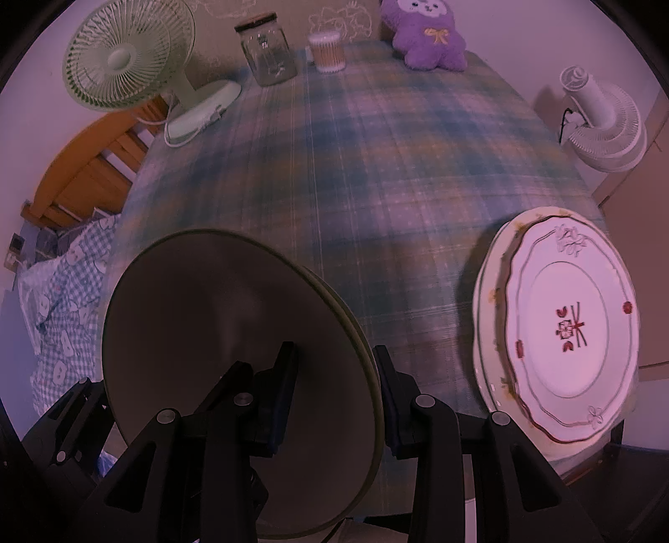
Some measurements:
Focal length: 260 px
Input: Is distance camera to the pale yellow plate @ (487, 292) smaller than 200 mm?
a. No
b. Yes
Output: b
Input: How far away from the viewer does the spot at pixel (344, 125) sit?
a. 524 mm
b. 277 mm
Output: b
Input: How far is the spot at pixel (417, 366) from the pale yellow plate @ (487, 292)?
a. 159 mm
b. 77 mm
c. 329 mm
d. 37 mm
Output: b
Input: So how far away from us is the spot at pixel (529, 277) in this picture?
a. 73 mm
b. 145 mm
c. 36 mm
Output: b
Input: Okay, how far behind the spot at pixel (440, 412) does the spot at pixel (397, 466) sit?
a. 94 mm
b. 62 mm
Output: a
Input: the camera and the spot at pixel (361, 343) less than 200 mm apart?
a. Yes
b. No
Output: a
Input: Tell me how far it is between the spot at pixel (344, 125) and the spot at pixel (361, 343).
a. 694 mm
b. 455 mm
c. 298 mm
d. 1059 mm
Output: c
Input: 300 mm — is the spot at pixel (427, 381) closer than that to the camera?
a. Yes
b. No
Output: a
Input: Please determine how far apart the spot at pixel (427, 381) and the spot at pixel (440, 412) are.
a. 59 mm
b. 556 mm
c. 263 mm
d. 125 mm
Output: d
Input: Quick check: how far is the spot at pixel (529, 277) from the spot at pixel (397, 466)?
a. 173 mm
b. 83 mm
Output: a
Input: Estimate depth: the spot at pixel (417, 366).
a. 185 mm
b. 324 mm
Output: a
